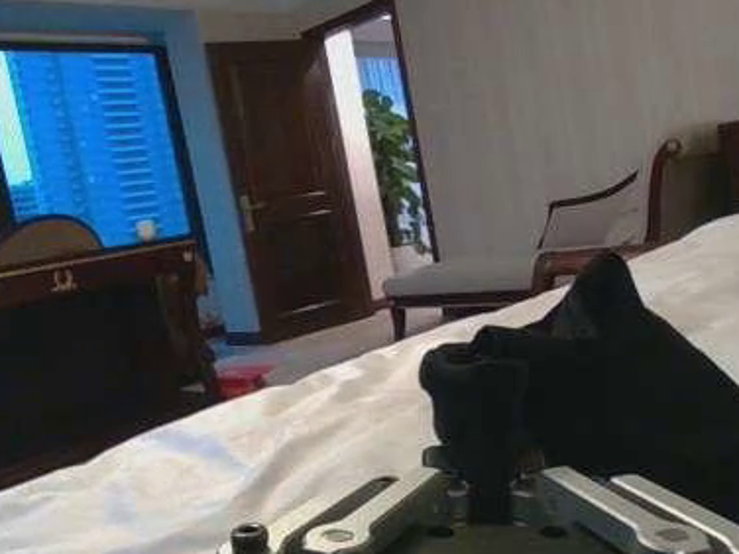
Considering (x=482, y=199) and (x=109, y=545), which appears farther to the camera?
(x=482, y=199)

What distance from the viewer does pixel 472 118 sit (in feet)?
14.923

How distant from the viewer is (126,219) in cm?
512.8

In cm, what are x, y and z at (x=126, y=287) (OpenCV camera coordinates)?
(-103.4, 4.8, 341.8)

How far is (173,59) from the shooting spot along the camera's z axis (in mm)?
5207

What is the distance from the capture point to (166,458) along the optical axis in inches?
25.09

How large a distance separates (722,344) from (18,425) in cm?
302.8

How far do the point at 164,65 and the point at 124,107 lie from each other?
1.357ft

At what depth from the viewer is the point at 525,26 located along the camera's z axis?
4166mm

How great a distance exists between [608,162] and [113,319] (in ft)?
8.309

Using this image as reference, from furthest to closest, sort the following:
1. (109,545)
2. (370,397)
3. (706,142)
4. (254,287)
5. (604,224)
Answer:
(254,287)
(604,224)
(706,142)
(370,397)
(109,545)

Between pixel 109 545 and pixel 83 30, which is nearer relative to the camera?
pixel 109 545

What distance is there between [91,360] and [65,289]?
0.381m

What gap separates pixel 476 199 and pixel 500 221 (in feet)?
0.691

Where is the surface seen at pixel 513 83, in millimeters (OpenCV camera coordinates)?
(815, -1089, 4291)

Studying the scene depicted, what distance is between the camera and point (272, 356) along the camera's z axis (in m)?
4.709

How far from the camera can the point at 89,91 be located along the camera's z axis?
198.61 inches

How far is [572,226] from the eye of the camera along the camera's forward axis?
4097 millimetres

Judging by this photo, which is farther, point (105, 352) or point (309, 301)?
point (309, 301)

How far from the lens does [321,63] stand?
5.503 meters

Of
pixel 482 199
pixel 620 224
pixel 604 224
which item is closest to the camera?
pixel 620 224

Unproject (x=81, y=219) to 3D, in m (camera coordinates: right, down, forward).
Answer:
(-1.797, -0.364, 5.024)

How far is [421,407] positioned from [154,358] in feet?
10.202
